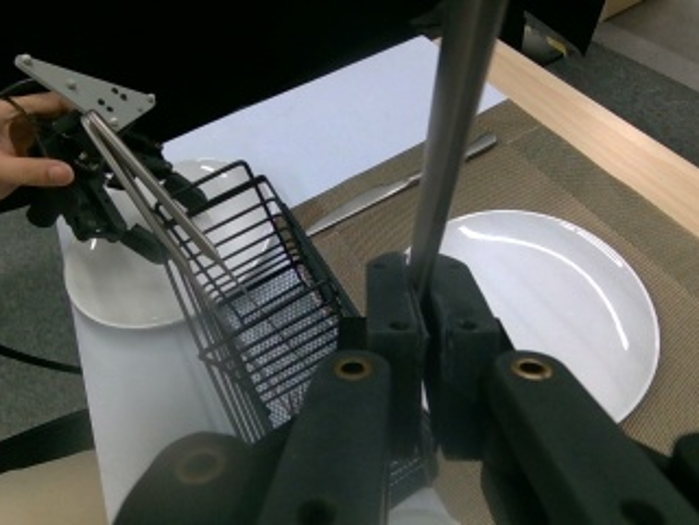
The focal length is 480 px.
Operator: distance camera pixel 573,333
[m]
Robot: about 0.348 m
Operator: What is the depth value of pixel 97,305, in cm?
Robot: about 42.9 cm
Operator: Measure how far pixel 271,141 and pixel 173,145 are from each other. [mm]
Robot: about 123 mm
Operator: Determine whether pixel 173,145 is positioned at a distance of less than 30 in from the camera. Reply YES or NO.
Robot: YES
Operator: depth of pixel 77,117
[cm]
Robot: about 35.5 cm
